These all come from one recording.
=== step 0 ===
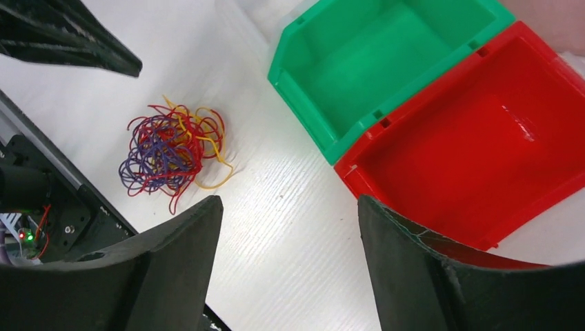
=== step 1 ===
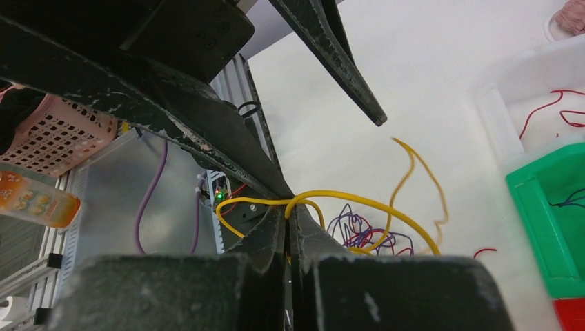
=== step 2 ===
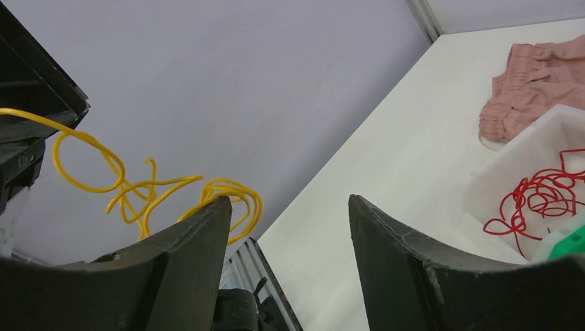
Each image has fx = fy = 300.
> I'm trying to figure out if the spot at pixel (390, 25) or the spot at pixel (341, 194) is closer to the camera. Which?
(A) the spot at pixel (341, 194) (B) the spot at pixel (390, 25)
A
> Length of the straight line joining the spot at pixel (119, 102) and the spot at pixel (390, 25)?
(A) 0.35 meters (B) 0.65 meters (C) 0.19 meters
B
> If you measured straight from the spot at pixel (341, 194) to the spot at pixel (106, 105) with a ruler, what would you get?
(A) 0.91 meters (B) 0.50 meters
B
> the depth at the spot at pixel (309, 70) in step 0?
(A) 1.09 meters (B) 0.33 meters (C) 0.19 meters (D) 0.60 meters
B
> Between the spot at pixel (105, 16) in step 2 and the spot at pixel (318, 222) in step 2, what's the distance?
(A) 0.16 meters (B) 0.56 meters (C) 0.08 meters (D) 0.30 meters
B
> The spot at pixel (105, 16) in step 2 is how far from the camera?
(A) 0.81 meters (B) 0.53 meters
B
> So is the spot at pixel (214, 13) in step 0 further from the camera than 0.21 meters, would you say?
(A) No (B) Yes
B
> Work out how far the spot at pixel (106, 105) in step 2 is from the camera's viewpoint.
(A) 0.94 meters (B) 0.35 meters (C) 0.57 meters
C
